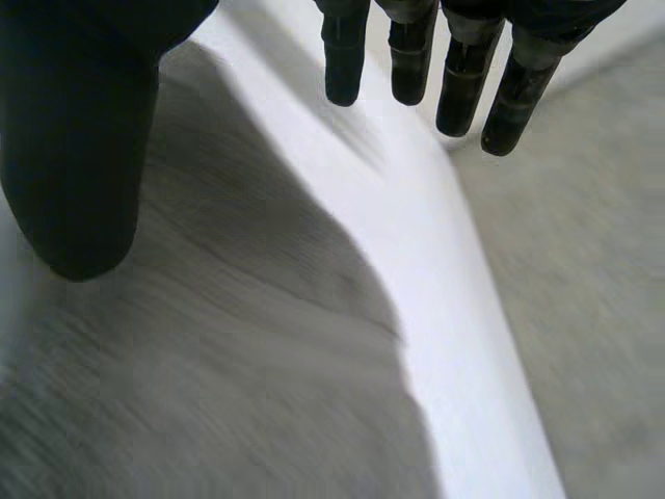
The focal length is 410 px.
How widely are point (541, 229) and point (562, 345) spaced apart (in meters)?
0.202

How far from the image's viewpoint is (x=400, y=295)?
0.365m

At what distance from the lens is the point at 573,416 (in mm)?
579

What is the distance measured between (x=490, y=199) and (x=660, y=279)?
29.9 centimetres

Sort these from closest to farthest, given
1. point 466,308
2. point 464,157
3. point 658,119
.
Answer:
point 466,308, point 658,119, point 464,157

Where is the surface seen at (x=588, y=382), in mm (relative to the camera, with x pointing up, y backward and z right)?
(-196, -584, 374)

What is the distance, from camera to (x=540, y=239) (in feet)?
2.307

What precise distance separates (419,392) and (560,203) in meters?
0.545

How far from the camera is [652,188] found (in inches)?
24.67

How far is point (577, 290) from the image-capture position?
2.091ft

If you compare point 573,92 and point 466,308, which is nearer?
point 466,308

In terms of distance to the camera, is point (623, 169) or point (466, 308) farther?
point (623, 169)

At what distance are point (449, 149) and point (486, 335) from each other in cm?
47.6

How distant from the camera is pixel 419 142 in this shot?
0.691 metres

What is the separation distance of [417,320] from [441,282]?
119mm

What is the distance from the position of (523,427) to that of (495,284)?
0.271 m

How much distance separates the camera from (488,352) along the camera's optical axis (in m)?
0.519

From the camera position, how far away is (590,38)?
2.306 ft

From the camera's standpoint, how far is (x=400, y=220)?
44.7 cm

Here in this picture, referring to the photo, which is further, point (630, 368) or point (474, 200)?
point (474, 200)

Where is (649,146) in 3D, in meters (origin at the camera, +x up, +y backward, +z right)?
(0.161, -0.652, 0.517)

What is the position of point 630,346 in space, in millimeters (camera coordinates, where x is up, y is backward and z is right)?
(-141, -570, 424)

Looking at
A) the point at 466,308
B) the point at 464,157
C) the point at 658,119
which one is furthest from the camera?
the point at 464,157
